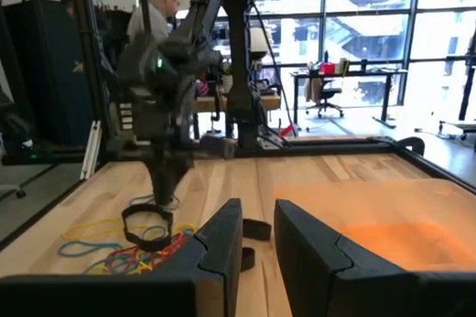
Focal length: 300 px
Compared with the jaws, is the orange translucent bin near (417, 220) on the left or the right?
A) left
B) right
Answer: B)
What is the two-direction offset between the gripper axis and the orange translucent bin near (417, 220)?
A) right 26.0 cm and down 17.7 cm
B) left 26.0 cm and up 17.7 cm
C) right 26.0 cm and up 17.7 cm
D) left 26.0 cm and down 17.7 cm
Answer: A)
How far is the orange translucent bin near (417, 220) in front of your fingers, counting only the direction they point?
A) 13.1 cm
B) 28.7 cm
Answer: B)
